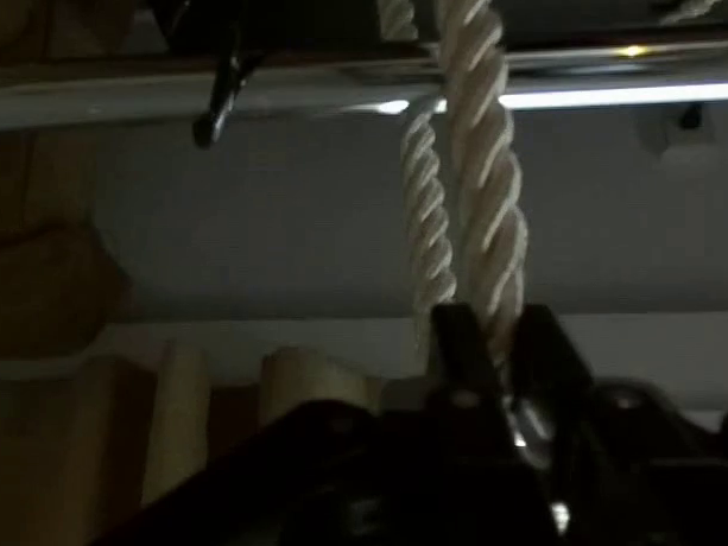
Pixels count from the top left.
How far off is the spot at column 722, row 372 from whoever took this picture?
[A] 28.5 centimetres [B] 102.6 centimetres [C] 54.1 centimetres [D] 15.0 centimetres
[B] 102.6 centimetres
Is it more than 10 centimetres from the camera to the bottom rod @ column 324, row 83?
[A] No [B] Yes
[B] Yes
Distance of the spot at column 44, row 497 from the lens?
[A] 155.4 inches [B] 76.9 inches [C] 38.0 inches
[C] 38.0 inches
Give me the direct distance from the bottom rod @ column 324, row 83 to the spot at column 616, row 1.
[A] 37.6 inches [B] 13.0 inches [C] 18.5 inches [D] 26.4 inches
[D] 26.4 inches
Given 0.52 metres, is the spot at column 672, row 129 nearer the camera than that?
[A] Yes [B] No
[B] No
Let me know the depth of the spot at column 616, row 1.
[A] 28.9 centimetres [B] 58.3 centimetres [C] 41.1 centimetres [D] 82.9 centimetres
[D] 82.9 centimetres
